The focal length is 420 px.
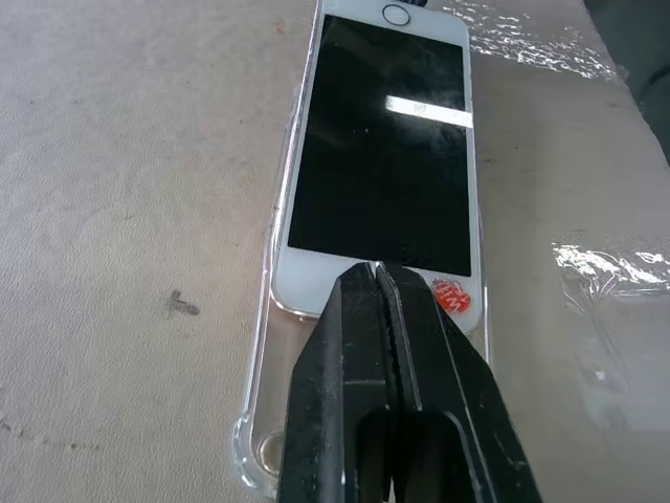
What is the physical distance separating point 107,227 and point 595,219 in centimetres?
15.2

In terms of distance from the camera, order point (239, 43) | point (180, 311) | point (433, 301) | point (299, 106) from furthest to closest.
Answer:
1. point (239, 43)
2. point (299, 106)
3. point (180, 311)
4. point (433, 301)

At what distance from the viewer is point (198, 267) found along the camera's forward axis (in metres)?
0.11

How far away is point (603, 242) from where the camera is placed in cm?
13.5

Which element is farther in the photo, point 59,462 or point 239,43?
point 239,43

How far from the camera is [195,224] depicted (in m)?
0.11

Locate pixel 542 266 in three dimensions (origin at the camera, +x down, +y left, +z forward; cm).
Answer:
(0.4, -6.4, 12.5)

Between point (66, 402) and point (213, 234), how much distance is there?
5.1 cm

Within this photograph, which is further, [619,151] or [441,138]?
[619,151]

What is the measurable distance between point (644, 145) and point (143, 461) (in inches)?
7.93

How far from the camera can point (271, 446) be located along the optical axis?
3.43 inches

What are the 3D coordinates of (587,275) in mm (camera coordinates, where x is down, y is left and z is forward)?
(7, -79, 127)

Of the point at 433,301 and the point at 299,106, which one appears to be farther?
the point at 299,106

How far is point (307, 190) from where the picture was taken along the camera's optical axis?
4.53 inches

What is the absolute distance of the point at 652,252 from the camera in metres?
0.14

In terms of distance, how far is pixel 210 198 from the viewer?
118mm

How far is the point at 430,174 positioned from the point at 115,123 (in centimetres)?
9.7

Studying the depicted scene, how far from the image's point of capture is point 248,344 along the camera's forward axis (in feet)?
0.33

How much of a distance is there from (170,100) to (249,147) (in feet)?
0.10

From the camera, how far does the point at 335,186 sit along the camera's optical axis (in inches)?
4.60

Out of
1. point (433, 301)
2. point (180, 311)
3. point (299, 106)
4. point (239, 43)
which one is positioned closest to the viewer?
point (433, 301)

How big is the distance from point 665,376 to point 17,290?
169mm

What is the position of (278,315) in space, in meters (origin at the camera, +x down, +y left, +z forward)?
(0.016, 0.013, 0.102)
